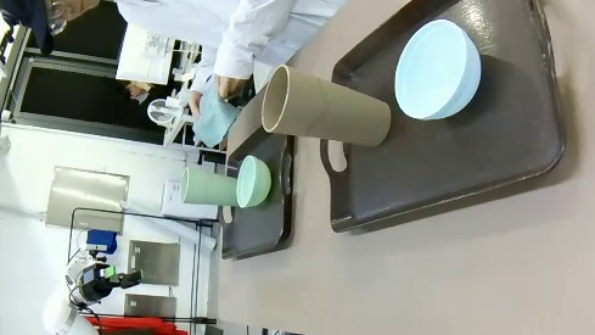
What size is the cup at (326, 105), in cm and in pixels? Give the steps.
Physical size ≈ 17.4 cm
Endpoints: (264, 97), (390, 115)
Size in pixels = √((390 - 264)² + (115 - 97)²) = 127 px
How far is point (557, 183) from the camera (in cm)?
36.5
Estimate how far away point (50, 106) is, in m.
3.652
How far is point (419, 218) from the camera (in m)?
0.531
